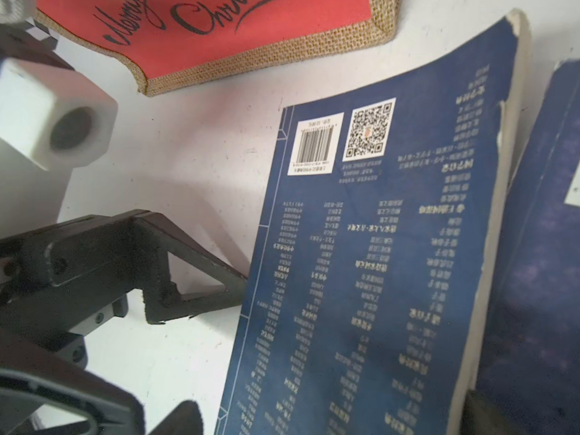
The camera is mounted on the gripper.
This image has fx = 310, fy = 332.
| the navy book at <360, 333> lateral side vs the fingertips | right |
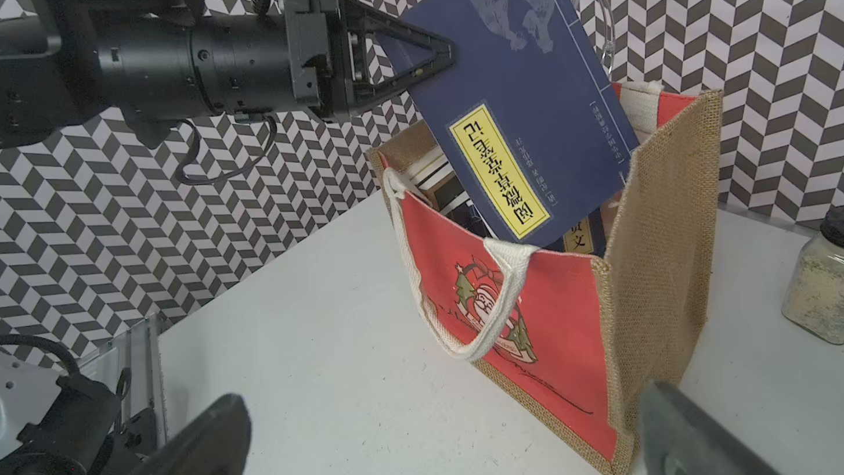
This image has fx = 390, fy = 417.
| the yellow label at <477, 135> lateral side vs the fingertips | right |
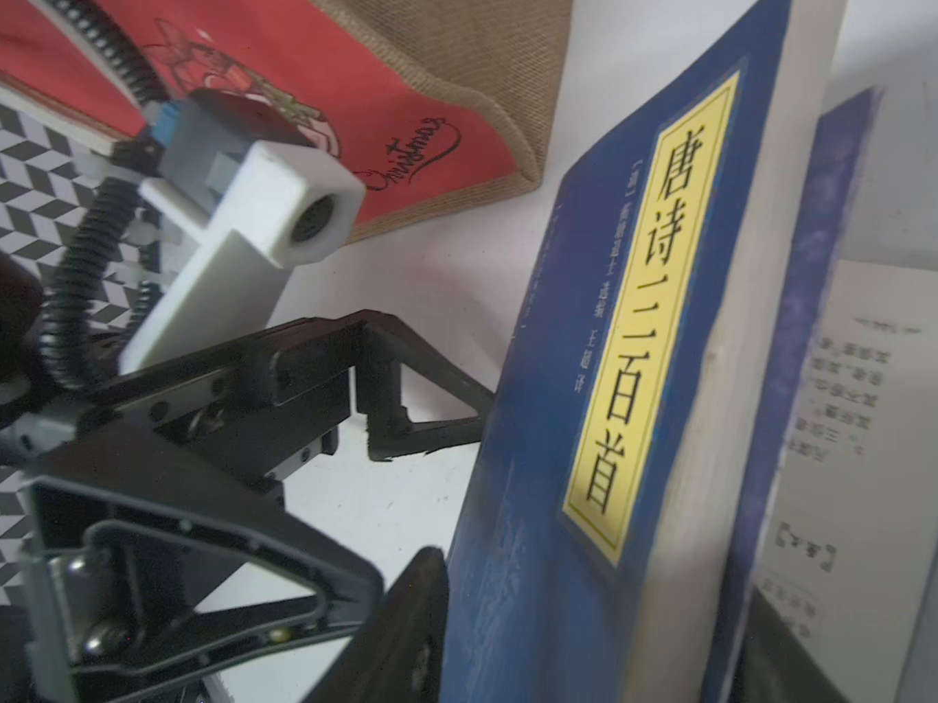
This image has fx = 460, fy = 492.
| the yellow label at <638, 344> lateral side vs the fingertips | right |
